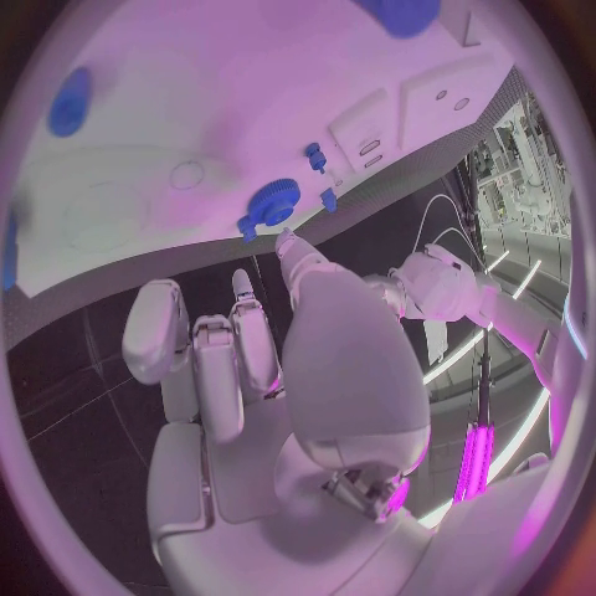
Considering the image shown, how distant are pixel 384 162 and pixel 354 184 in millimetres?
64

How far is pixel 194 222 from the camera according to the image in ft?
0.466

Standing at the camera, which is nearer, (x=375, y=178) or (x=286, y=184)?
(x=286, y=184)

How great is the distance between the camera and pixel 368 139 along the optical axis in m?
0.124

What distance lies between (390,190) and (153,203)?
0.490m

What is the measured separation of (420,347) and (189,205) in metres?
1.316

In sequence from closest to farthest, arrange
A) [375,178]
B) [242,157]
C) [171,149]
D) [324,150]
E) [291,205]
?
1. [171,149]
2. [242,157]
3. [324,150]
4. [291,205]
5. [375,178]

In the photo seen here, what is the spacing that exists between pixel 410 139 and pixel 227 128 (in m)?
0.209

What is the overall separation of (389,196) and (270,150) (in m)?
0.468

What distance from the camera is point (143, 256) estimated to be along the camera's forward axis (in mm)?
132

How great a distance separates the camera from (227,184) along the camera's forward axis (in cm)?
12.1

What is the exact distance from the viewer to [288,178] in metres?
0.158

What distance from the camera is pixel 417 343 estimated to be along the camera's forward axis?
3.097 feet

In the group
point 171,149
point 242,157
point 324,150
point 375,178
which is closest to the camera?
point 171,149

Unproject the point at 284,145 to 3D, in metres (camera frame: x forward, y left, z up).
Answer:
(0.111, 0.006, 0.095)

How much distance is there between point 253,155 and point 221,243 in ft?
0.491

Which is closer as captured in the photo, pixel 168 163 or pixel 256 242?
pixel 168 163

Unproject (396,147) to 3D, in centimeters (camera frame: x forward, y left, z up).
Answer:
(15.5, -13.2, 15.2)

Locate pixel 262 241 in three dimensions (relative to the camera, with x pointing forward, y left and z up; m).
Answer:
(0.330, 0.061, 0.091)

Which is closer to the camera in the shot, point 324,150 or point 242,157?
point 242,157

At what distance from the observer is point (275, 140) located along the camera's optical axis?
10.1 cm

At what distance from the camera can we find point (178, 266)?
21.3 centimetres

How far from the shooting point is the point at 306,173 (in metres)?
0.162
